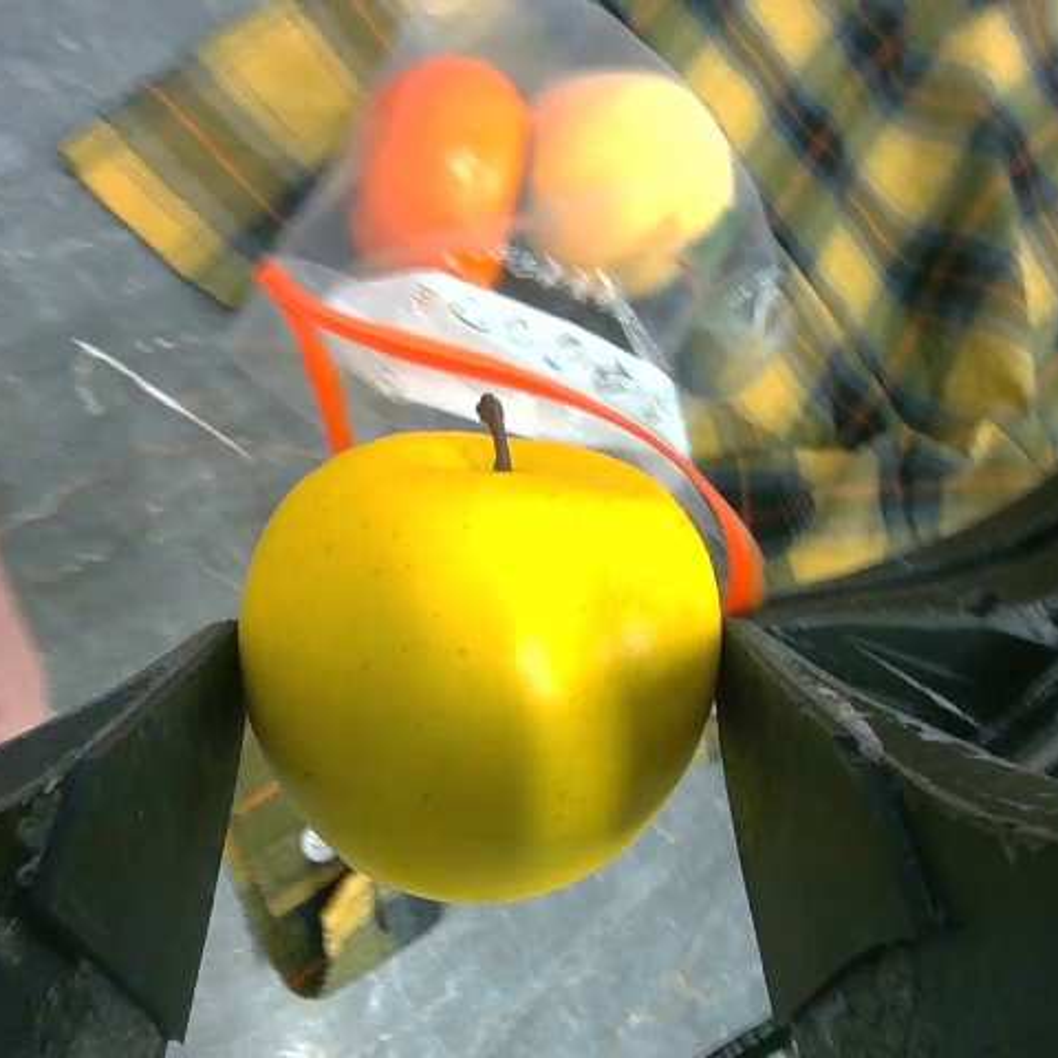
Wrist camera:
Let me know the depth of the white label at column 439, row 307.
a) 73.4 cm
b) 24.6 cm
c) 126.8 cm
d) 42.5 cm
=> b
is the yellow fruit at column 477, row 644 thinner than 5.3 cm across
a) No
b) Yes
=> a
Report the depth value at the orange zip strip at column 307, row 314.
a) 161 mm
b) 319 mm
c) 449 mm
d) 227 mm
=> d
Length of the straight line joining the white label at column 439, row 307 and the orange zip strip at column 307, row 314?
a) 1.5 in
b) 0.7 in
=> a
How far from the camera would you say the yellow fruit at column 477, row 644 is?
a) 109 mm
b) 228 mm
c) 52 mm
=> a
